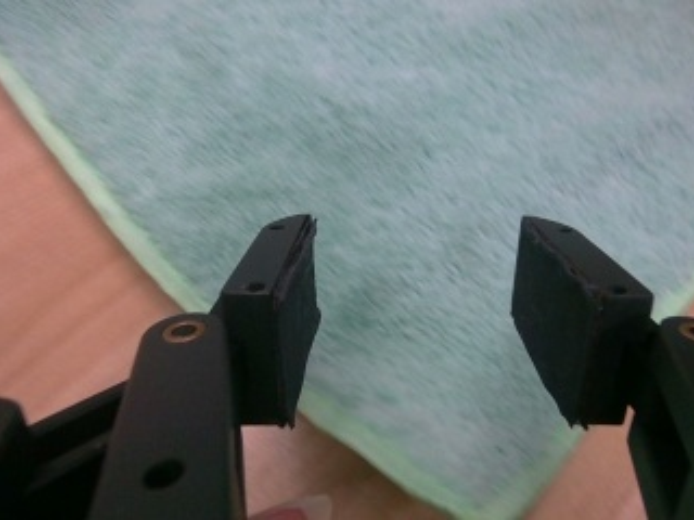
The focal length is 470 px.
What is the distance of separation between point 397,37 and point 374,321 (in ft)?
0.397

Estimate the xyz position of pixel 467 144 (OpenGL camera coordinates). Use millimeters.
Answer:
(42, 41, -162)

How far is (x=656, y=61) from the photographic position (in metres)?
0.181

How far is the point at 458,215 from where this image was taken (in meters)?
0.148

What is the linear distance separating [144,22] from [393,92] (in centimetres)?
10.3

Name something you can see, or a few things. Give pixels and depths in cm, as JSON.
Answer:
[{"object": "table", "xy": [14, 269], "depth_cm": 14.2}]

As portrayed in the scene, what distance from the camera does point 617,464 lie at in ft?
0.371

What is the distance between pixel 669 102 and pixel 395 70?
0.106 meters

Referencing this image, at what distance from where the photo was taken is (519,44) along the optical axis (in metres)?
0.186

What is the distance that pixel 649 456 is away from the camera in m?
0.066

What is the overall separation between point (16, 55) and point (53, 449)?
0.571 ft

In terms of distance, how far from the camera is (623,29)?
7.51 inches

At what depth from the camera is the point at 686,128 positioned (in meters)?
0.165

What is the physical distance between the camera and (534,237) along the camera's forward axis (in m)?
0.089

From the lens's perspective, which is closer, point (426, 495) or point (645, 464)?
point (645, 464)

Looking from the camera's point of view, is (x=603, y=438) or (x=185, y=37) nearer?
(x=603, y=438)

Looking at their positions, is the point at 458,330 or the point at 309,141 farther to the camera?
the point at 309,141

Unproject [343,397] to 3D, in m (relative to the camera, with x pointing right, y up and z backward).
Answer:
(-0.001, -0.036, -0.123)
